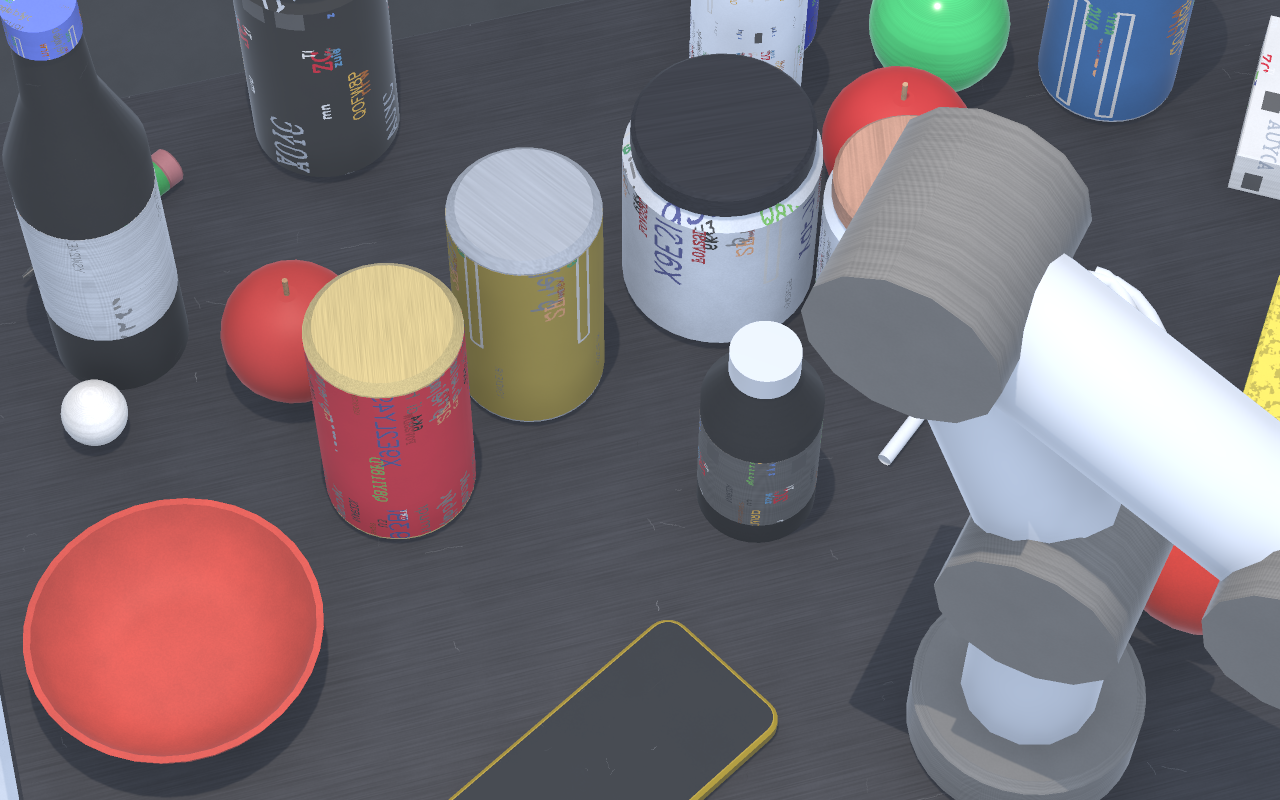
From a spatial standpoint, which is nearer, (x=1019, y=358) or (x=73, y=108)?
(x=1019, y=358)

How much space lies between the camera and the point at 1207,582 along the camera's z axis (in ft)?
3.933

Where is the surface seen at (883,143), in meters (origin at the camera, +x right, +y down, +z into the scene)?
(0.105, -0.111, 1.265)

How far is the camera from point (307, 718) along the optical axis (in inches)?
48.42

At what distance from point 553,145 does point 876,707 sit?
32.9 cm

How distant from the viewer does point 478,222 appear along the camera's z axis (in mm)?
1218

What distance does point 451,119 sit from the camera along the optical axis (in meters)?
1.402

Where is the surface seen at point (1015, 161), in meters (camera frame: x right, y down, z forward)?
(0.126, -0.080, 0.981)

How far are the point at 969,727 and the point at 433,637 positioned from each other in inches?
9.14

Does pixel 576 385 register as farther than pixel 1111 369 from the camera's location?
Yes

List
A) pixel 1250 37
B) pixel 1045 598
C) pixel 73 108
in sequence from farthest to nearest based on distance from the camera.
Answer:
pixel 1250 37, pixel 73 108, pixel 1045 598

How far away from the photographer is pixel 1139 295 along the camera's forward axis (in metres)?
1.341

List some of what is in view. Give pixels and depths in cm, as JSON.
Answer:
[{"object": "ball", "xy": [94, 412], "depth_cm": 128.0}]

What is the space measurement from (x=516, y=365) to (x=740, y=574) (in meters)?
0.132

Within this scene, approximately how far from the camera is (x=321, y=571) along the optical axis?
49.92 inches

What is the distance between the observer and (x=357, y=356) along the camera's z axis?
3.878 feet

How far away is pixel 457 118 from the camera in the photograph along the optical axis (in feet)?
4.601

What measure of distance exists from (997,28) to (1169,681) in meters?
0.325
